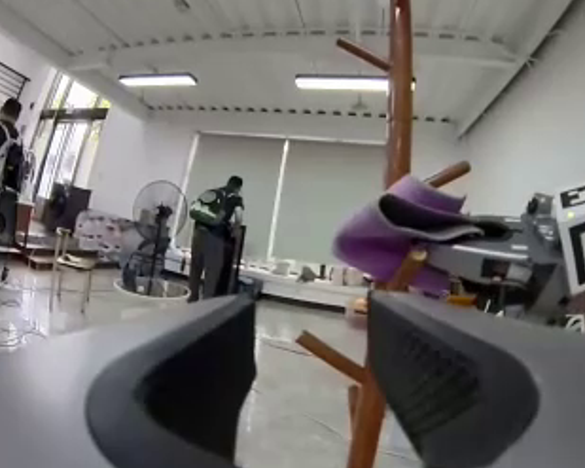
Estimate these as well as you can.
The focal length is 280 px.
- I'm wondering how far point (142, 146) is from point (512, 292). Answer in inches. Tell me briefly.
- Point (142, 146) lies at a distance from point (512, 292) of about 215.0 inches.
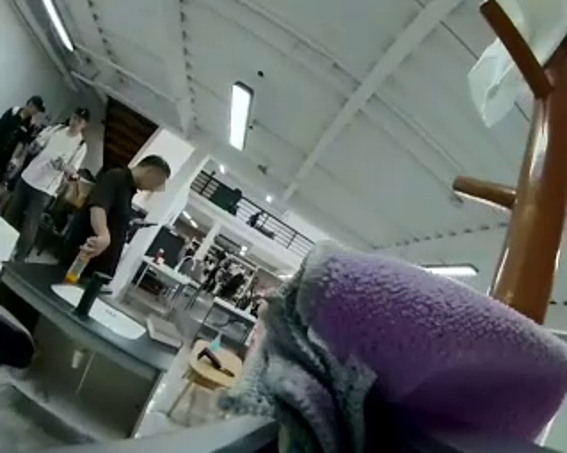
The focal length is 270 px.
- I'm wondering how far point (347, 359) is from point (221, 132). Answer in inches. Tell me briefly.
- Point (347, 359) lies at a distance from point (221, 132) of about 170.9 inches.
